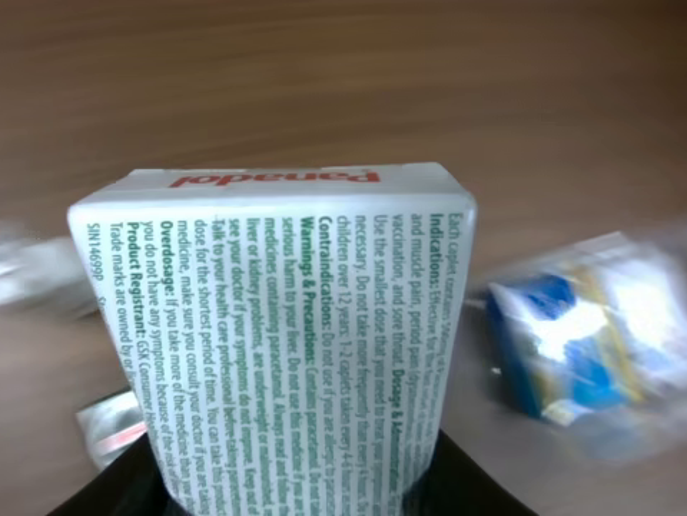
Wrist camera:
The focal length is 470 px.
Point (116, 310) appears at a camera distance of 60 mm.
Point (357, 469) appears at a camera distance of 72 mm.
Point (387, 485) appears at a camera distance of 73 mm.
